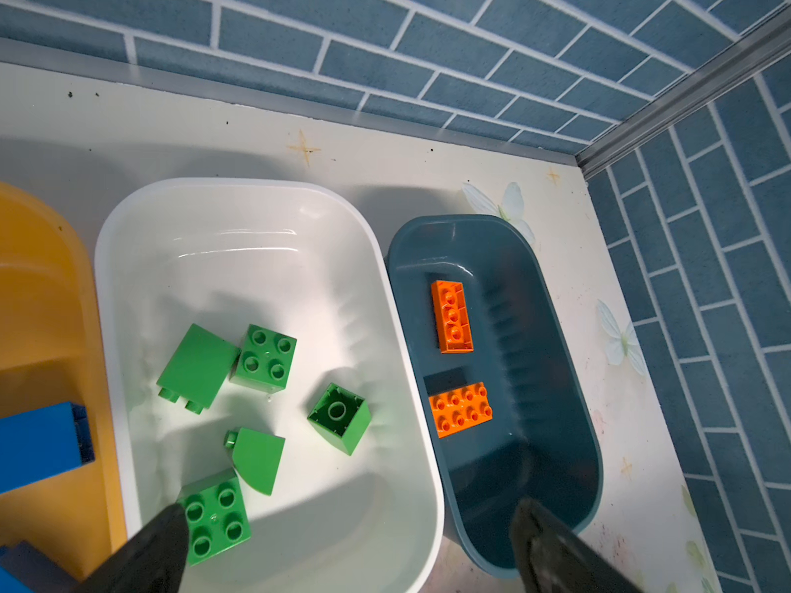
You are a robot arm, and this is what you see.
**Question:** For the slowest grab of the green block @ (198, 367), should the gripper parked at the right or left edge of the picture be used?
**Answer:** right

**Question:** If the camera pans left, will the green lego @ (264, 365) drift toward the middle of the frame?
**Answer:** yes

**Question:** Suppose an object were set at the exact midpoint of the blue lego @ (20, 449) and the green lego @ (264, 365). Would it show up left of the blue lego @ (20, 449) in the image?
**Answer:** no

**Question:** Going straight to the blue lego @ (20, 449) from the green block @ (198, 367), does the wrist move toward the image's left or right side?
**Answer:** left

